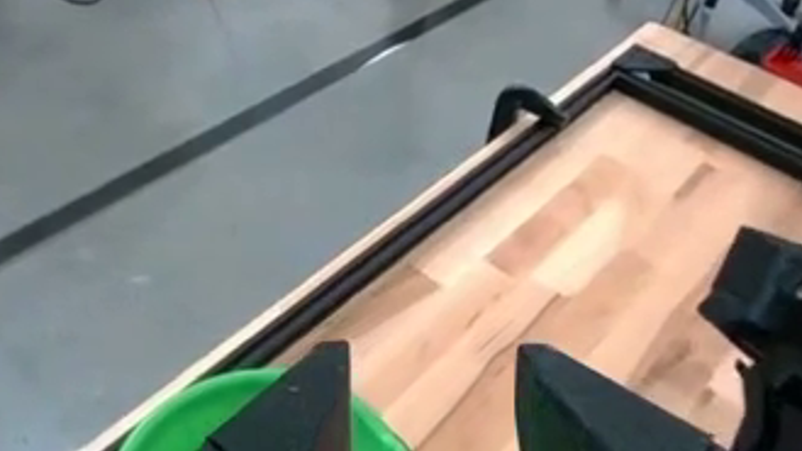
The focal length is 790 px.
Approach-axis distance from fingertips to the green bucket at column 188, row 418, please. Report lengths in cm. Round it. 30 centimetres.
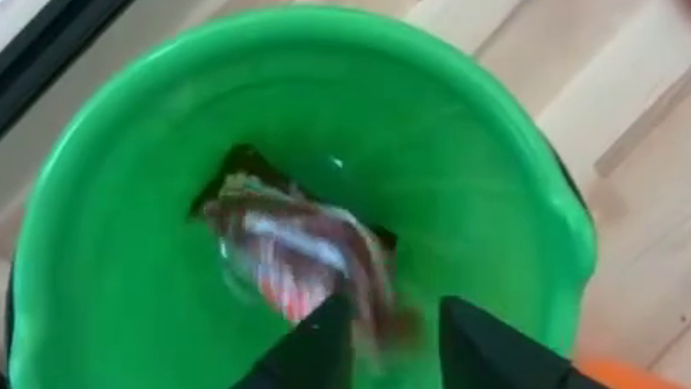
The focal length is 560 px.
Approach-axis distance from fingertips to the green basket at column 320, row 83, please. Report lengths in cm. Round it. 10 centimetres.
